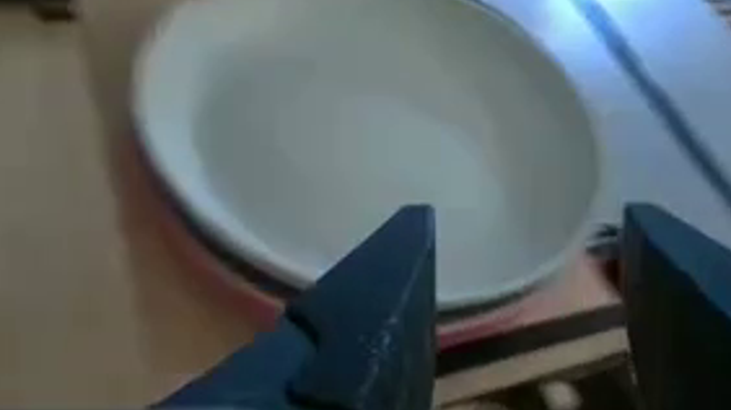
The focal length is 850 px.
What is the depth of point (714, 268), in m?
0.085
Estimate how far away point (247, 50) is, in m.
0.370
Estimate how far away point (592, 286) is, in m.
0.356
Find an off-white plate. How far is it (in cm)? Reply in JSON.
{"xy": [346, 94], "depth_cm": 37.7}
